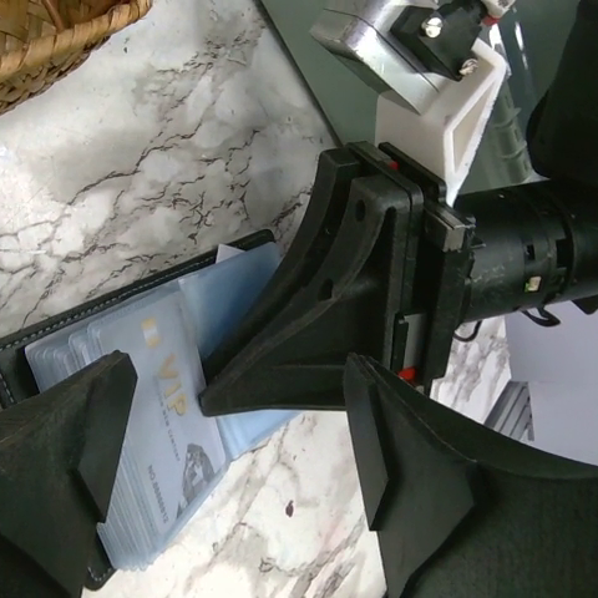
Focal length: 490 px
the way the card holder located at (4,364) has to move sideways to be horizontally centred in the shot: right.
Seen from the camera, the offset of the pale silvery credit card located at (173,445) from the card holder located at (4,364) is 51 millimeters right, 38 millimeters down and 36 millimeters forward.
